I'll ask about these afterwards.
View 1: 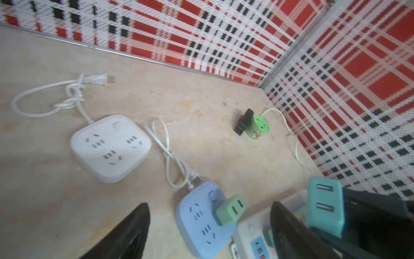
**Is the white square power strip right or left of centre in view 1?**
Left.

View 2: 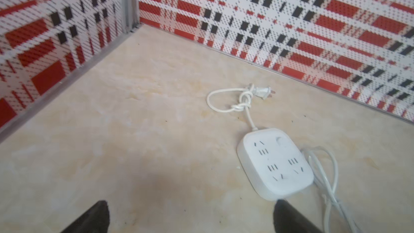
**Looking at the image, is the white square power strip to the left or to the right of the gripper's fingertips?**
Right.

